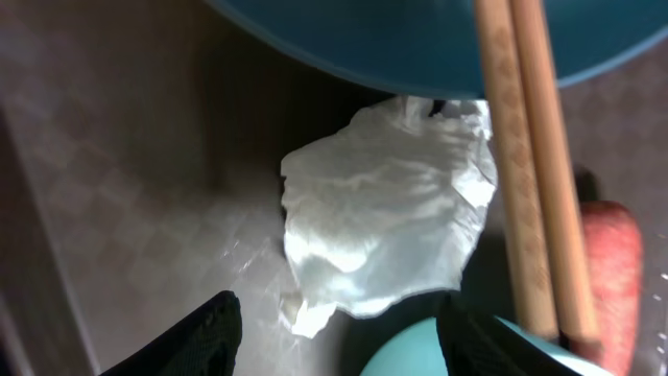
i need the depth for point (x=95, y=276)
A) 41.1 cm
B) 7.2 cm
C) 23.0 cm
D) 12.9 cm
D) 12.9 cm
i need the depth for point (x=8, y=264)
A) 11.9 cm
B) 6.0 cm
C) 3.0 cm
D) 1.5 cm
A) 11.9 cm
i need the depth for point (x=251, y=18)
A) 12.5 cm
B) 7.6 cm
B) 7.6 cm
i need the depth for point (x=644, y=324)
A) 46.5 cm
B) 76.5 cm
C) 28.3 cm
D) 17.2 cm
D) 17.2 cm
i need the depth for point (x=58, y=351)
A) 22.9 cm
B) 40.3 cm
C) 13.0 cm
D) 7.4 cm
C) 13.0 cm
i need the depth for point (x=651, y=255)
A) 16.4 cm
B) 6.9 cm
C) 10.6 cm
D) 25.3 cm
A) 16.4 cm
